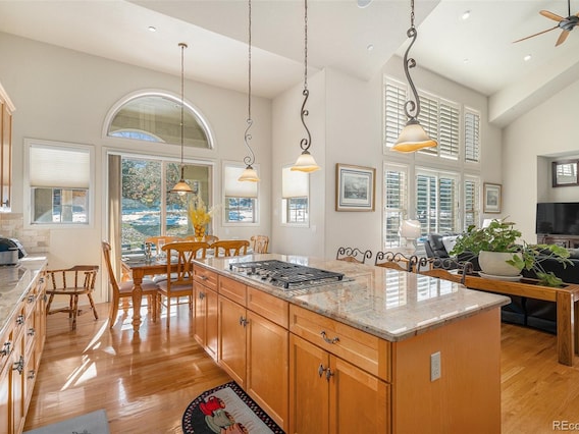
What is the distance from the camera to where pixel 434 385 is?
4.28ft

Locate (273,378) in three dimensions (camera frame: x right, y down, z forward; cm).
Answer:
(-9, 93, 182)

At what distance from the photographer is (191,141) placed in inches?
224

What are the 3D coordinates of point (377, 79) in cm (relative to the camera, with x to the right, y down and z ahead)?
(162, -251, 580)

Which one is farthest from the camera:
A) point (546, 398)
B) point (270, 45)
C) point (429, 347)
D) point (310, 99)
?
point (310, 99)

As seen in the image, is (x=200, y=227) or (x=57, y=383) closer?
(x=57, y=383)

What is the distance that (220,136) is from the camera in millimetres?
5907

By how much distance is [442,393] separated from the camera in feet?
4.38

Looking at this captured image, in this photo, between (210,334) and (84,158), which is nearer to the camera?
(210,334)

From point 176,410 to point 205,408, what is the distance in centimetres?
19

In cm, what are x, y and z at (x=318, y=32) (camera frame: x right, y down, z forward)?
(41, -257, 441)

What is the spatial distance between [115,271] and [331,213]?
3532 mm

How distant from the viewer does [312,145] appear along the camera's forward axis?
5.32 m

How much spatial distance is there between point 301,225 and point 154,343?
3.09 m

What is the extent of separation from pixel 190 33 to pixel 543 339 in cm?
552

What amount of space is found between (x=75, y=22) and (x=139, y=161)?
6.45 feet

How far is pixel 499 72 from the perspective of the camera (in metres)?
6.93

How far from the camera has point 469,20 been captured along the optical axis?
205 inches

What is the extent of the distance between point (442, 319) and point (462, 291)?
1.81 ft

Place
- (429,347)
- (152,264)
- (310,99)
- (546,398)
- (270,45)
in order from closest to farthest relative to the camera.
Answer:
(429,347), (546,398), (152,264), (270,45), (310,99)

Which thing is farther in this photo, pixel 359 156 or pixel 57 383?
pixel 359 156

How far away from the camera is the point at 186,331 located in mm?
3592

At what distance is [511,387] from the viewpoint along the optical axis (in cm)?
240
